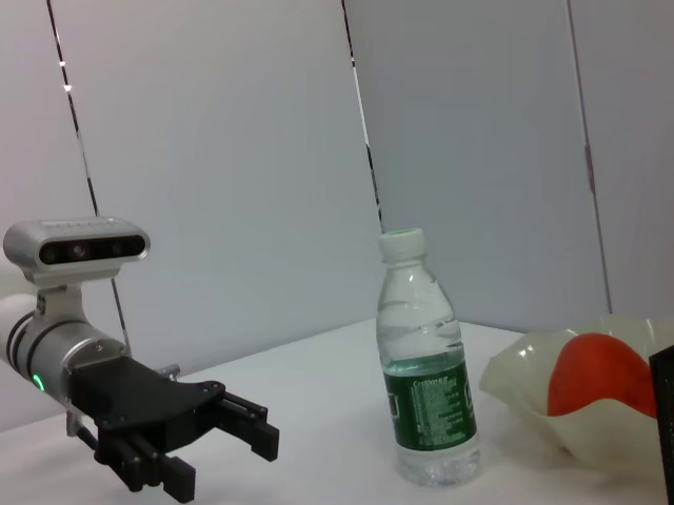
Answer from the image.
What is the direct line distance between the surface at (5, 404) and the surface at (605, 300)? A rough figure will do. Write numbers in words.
Seventy-two centimetres.
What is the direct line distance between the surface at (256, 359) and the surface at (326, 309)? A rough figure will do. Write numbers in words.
Fourteen centimetres.
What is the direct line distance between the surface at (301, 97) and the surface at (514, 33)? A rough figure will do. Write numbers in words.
Thirty-five centimetres.
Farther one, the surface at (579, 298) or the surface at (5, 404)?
The surface at (5, 404).
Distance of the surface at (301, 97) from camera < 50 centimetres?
No.
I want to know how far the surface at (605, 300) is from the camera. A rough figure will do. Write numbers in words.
Sixty-seven centimetres.
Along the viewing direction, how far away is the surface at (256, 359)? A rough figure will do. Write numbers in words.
Eighty-nine centimetres.
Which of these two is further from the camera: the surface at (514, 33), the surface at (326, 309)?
The surface at (326, 309).
